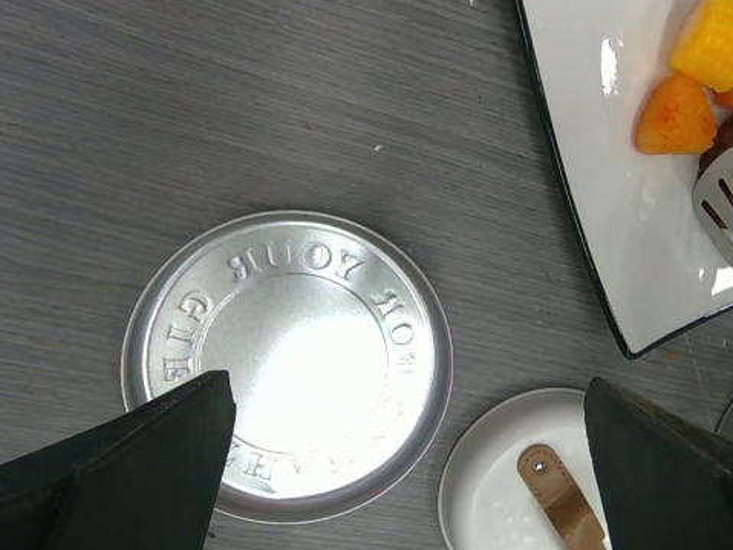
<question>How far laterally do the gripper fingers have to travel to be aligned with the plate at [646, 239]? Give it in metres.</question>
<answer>Right 0.107 m</answer>
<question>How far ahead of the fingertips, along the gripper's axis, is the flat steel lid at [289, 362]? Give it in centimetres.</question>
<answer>Approx. 7.1 cm</answer>
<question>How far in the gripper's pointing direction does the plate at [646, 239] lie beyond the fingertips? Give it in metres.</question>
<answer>Approx. 0.120 m</answer>
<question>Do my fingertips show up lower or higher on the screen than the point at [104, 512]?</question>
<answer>Higher</answer>
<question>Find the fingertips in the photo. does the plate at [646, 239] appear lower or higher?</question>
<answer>Higher</answer>
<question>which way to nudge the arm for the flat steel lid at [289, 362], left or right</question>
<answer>Left</answer>
